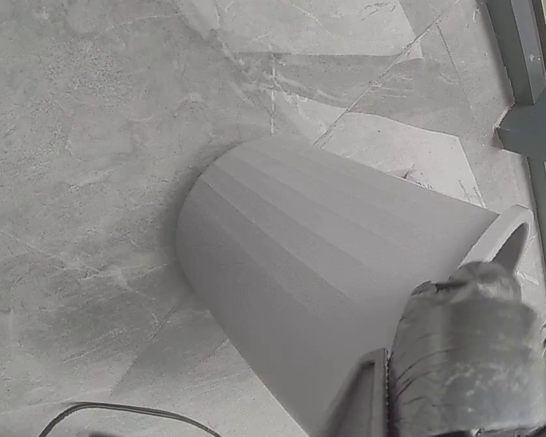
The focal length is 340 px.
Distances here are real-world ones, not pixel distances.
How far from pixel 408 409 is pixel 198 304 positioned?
35.5cm

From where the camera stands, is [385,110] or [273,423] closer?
[385,110]

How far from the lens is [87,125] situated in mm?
281

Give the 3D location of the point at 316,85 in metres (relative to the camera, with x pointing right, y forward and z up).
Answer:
(0.042, 0.351, 0.143)

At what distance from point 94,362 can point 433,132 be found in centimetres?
53.1

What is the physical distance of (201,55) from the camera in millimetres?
295

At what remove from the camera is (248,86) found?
0.325 m

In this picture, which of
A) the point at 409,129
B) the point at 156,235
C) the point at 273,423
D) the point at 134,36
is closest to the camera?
the point at 134,36

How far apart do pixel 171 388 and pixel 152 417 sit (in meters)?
0.056

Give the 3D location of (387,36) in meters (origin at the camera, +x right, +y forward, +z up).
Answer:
(0.129, 0.359, 0.222)

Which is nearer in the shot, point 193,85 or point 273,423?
point 193,85

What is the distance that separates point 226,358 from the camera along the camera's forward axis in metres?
0.448

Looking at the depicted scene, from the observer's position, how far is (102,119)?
0.285 m

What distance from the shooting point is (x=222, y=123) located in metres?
0.330

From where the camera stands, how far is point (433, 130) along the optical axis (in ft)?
1.487

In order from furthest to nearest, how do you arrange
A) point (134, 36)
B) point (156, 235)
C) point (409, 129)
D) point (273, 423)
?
point (273, 423) → point (409, 129) → point (156, 235) → point (134, 36)

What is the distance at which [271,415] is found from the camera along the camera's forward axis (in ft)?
1.774

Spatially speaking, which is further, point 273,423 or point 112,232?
point 273,423

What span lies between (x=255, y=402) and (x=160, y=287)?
0.263 metres

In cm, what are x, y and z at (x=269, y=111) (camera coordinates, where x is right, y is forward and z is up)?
(-0.7, 34.4, 10.9)

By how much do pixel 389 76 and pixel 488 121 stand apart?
0.269m

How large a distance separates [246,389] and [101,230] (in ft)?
1.012

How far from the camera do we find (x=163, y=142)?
31.5 cm
